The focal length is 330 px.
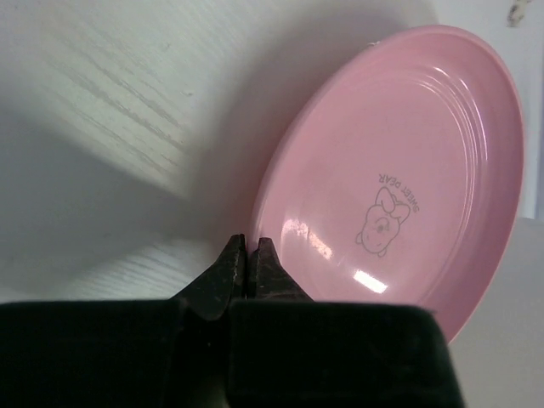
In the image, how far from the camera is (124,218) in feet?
0.413

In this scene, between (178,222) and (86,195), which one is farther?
(178,222)

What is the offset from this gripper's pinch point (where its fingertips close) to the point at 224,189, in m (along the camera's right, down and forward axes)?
(-0.013, -0.025, 0.000)

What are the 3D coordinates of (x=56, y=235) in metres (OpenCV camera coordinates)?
(-0.071, 0.010, 0.113)

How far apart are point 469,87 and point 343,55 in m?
0.075

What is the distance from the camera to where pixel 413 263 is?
0.212 m

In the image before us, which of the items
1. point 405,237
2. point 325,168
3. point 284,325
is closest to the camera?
point 284,325

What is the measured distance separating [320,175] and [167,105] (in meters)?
0.074

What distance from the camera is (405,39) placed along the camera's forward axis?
5.50 inches

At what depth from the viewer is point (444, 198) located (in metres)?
0.209

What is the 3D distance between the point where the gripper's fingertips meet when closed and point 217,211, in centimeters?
2.2

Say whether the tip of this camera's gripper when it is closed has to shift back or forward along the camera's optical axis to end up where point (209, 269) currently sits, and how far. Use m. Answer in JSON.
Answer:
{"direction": "back", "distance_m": 0.046}

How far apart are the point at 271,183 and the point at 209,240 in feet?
0.149

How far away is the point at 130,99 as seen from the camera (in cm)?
11.1

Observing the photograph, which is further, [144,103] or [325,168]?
[325,168]

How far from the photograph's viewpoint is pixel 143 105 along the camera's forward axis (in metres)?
0.115

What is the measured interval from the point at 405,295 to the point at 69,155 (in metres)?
0.202

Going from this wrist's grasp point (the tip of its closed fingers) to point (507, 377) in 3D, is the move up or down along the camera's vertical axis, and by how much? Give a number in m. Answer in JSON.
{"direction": "down", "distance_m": 0.242}

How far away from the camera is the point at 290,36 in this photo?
5.56 inches

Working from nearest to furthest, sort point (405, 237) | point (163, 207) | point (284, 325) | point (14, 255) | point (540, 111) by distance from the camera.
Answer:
point (284, 325) → point (14, 255) → point (163, 207) → point (405, 237) → point (540, 111)

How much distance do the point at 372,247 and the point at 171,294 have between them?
111 millimetres

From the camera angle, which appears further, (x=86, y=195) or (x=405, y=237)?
(x=405, y=237)

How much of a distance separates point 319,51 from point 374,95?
0.109ft

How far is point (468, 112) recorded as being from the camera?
0.192 meters

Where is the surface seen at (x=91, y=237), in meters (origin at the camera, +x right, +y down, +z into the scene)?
(-0.063, 0.011, 0.121)

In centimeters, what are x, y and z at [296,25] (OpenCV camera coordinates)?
(1.3, -7.7, 14.1)

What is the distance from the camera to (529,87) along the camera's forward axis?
350 millimetres
